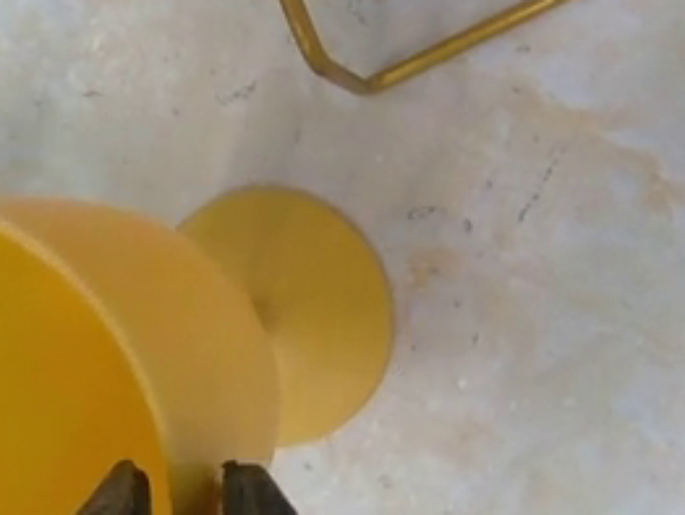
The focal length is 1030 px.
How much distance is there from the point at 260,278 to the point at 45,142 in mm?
80

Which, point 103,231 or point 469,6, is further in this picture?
point 469,6

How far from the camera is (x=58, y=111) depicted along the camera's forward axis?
308mm

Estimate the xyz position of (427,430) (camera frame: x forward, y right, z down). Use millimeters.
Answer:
(289, 23, 49)

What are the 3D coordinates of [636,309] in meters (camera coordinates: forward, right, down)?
(0.274, 0.075, 0.014)

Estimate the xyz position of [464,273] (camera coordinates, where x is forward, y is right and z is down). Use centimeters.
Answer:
(28.3, 3.2, 0.5)

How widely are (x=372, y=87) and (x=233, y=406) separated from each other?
14.2cm

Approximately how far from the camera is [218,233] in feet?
0.974

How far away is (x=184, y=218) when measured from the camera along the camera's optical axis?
0.301 meters

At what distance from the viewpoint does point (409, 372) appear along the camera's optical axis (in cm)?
28.9

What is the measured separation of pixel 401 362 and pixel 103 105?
11.6 centimetres

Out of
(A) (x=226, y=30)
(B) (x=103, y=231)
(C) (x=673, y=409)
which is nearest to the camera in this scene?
(B) (x=103, y=231)

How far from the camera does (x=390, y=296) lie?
28.8 centimetres

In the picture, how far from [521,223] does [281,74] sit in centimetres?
7.8

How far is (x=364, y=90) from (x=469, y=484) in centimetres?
11.2

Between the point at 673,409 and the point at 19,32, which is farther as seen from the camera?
the point at 19,32

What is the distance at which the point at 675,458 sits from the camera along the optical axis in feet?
0.900

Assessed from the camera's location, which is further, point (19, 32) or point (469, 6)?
point (19, 32)

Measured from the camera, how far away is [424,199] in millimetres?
284

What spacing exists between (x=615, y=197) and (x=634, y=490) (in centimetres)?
7.7

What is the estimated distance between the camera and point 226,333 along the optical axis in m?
0.167

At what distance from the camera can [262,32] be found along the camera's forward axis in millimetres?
291

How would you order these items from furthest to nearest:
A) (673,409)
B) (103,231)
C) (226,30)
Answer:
1. (226,30)
2. (673,409)
3. (103,231)
